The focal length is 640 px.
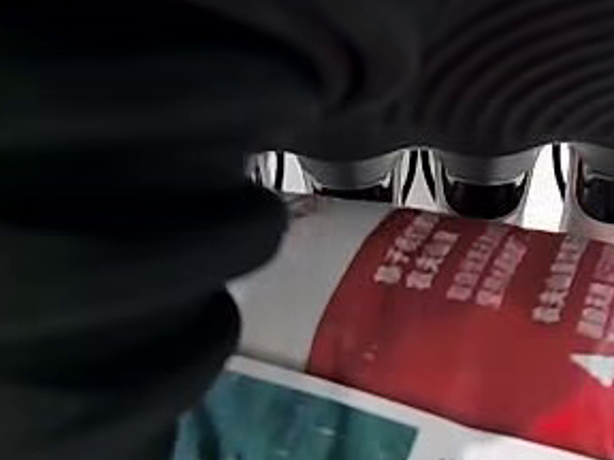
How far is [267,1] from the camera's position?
0.159 ft

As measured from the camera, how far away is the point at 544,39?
0.206ft

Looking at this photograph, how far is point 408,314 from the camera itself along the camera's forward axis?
0.264ft

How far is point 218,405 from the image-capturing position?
0.262ft

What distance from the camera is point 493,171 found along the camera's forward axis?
0.324 ft

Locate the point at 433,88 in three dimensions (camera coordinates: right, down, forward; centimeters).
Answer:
(1.3, -1.4, 6.9)

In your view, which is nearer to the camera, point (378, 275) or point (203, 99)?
point (203, 99)

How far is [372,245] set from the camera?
89 millimetres

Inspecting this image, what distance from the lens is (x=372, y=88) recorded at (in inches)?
2.33

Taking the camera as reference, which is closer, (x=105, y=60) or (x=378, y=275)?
(x=105, y=60)

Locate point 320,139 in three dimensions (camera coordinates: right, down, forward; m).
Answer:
(0.002, -0.010, 0.078)

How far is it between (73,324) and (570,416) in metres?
0.051

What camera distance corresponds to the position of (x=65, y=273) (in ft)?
0.160

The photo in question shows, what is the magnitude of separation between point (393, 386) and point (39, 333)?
40 millimetres

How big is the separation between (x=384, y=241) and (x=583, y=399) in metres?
0.035

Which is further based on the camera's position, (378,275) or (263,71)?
(378,275)

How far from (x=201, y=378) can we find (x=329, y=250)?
3.4 centimetres

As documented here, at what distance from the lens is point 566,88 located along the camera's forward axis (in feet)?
0.225

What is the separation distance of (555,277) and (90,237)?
0.057 meters

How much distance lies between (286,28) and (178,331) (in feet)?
0.087

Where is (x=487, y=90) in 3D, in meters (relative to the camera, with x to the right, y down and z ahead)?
(0.019, -0.014, 0.069)
